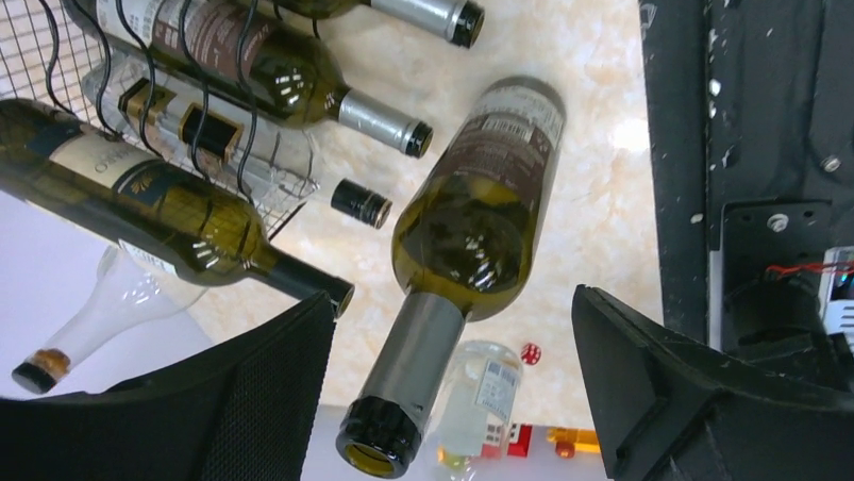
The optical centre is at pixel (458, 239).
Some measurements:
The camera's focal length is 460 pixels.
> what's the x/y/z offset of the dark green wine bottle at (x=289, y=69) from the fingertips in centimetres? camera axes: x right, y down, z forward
-12.1, -14.2, 18.0
